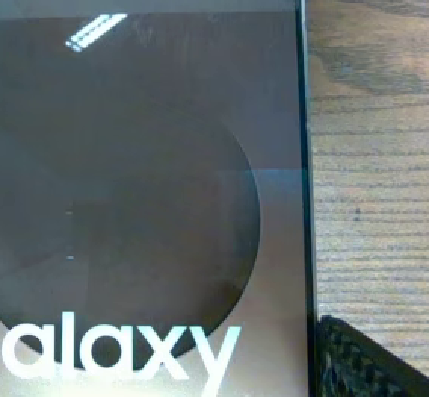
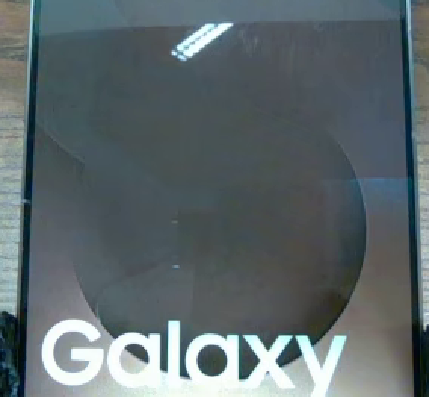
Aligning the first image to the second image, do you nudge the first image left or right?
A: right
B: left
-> A: right
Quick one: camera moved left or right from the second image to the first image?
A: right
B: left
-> A: right
